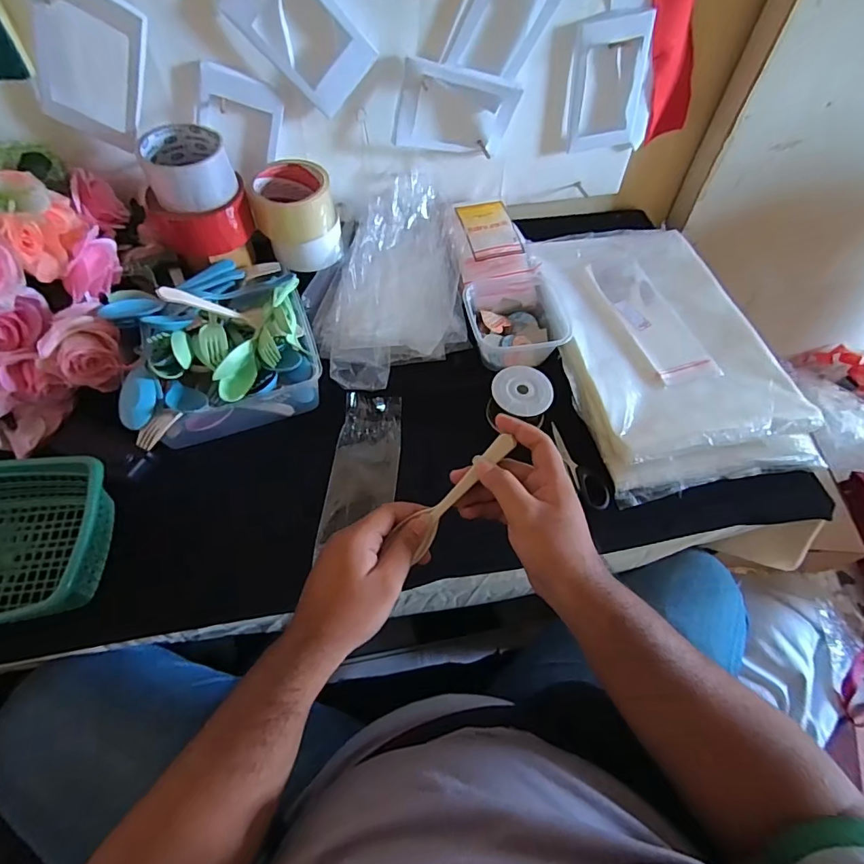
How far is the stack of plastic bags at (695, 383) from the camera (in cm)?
61.1
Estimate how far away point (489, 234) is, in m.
0.643
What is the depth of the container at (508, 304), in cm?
60.9
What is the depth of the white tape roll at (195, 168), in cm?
52.3
